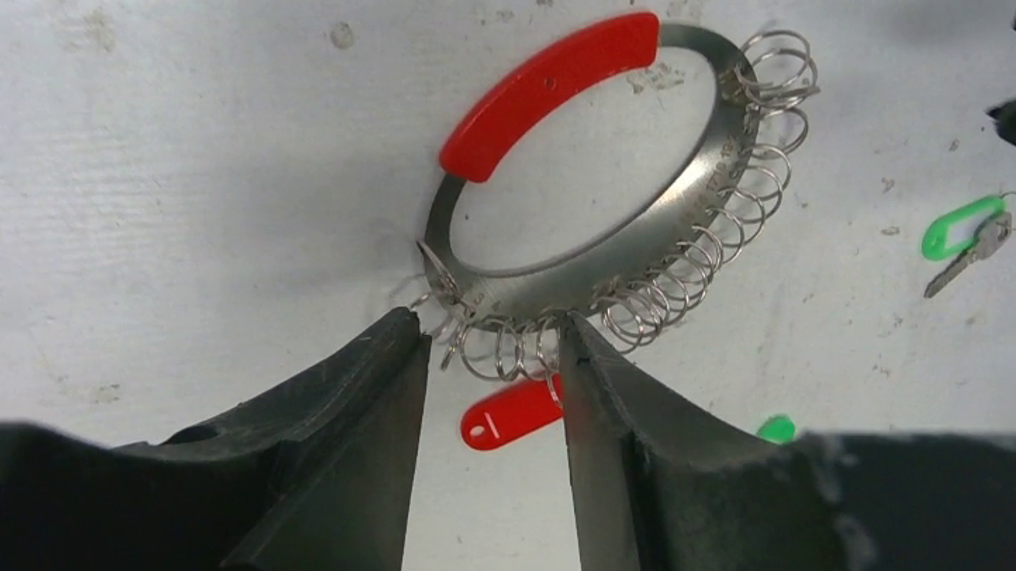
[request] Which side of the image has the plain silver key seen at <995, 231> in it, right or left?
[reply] right
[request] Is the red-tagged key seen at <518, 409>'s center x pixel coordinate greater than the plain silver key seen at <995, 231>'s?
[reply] no
